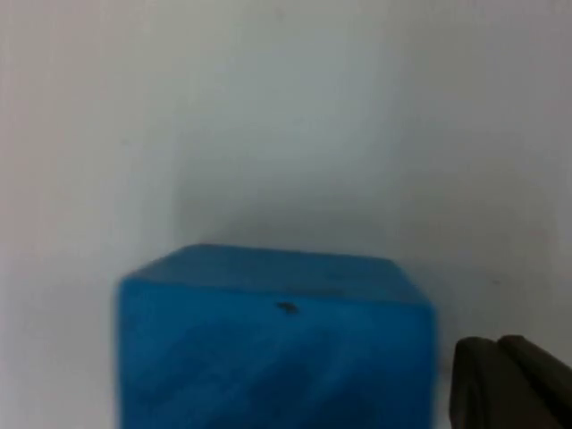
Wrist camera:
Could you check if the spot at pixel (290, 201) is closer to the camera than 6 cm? no
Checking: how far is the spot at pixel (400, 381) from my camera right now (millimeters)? Close to 87 mm.
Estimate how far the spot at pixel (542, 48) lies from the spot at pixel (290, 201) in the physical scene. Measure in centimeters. About 7.0 cm apart.
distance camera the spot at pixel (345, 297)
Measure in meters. Estimated at 0.089 m.
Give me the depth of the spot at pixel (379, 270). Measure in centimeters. I'd say 12.0 cm.
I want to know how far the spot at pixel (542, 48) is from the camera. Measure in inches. Estimated at 5.2 in.
